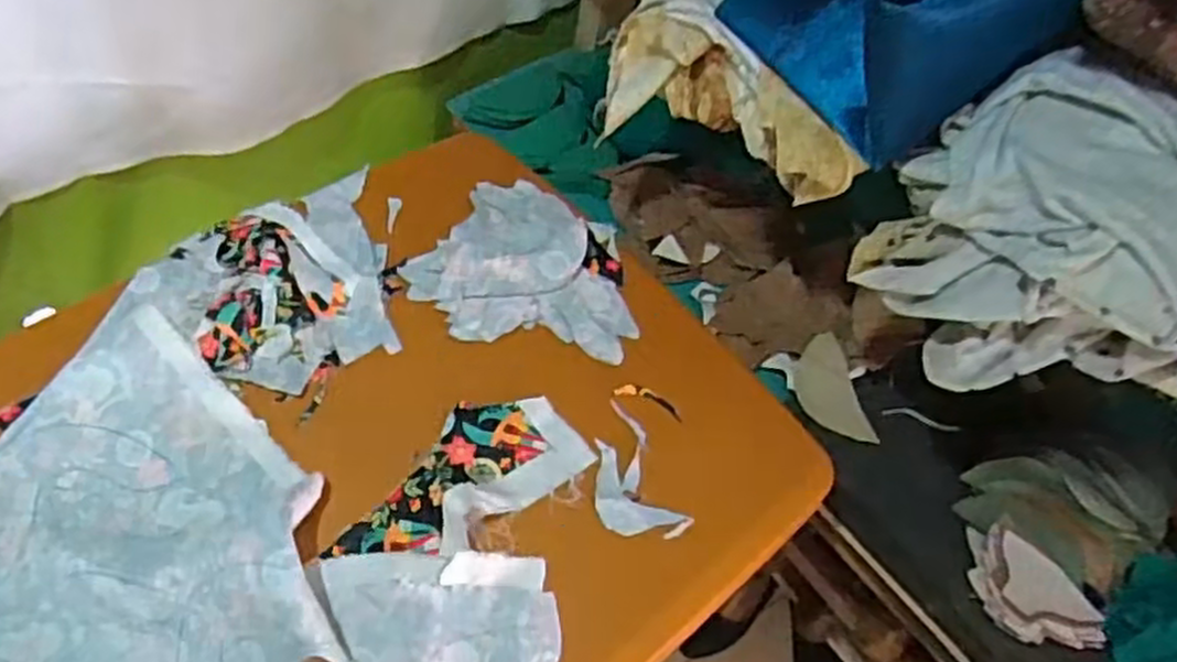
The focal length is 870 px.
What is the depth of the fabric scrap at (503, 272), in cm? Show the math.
Endpoints: (406, 296), (623, 297)
Actual size: about 18.4 cm
Size in the image = sqrt((623 - 406)^2 + (297 - 296)^2) = 217 px
Depth = focal length * actual size / size in the image = 870 * 18.4 / 217 = 73.8 cm
